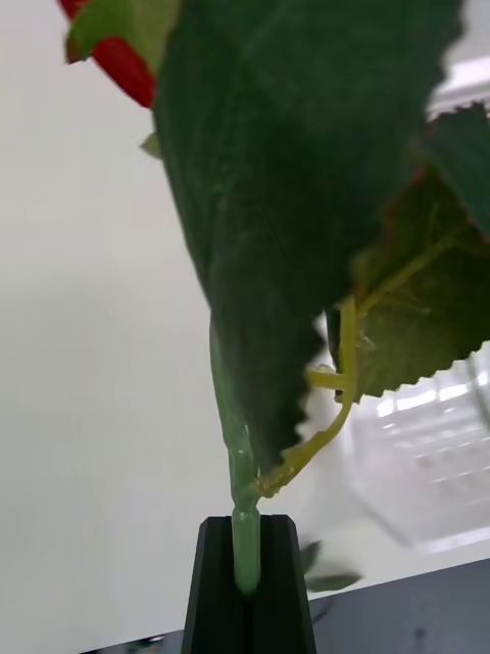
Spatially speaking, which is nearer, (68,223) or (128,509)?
(68,223)

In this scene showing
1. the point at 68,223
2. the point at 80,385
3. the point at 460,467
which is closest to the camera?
the point at 68,223

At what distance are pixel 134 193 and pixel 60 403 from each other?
0.22 metres

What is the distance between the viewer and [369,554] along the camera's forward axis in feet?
1.56

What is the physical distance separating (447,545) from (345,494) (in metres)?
0.15

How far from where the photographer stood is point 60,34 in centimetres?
33.2

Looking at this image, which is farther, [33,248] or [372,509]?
[372,509]

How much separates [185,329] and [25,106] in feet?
0.79

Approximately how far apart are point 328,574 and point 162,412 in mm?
286

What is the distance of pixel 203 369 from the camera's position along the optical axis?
0.41 meters

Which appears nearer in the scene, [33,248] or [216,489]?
[33,248]

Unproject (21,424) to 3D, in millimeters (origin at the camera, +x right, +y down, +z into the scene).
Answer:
(-226, 100, 413)

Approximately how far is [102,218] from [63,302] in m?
0.09

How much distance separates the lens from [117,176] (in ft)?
1.19

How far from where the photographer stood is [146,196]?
367 mm

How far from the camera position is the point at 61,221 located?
0.37 meters

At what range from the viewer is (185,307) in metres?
0.39

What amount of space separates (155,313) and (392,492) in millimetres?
334

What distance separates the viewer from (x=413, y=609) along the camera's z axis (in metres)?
1.33

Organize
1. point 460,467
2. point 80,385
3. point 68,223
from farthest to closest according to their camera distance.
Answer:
point 460,467
point 80,385
point 68,223

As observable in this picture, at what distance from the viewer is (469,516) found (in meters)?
0.47

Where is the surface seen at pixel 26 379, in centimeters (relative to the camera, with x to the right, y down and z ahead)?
(-21.5, 5.2, 40.2)

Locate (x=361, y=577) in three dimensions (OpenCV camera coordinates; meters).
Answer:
(0.148, 0.303, 0.482)
